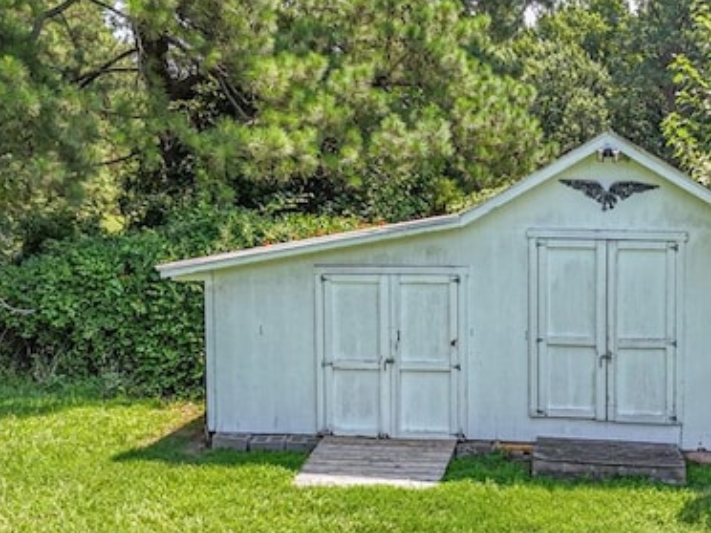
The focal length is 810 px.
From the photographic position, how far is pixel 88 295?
10663 millimetres

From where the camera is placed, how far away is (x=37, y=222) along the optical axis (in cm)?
1245

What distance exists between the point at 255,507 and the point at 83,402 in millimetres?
4066

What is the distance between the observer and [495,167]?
13894 mm

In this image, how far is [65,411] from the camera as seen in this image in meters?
9.45

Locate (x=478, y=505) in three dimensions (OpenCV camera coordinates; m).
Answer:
(0.97, 1.89, 6.31)

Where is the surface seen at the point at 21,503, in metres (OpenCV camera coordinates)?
(-2.64, 1.89, 6.79)

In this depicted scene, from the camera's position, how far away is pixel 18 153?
11.0m

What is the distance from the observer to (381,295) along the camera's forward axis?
8009 millimetres

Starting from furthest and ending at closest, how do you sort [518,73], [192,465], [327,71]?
[518,73], [327,71], [192,465]

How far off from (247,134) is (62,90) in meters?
2.32

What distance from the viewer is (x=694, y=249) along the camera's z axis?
7196 millimetres

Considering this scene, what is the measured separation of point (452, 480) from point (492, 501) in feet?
2.06

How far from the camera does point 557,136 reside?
830 inches

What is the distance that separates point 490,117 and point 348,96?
2632mm

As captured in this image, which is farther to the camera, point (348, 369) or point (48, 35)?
point (48, 35)

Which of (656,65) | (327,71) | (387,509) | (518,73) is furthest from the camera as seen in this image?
(656,65)

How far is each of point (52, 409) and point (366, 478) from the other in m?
4.27

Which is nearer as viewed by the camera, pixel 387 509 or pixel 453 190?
pixel 387 509

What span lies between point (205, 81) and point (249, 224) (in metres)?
3.47

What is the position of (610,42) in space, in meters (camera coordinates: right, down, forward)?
(9.13, -8.02, 28.44)

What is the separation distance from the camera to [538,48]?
22.8 m

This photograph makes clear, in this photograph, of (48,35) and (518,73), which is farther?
(518,73)
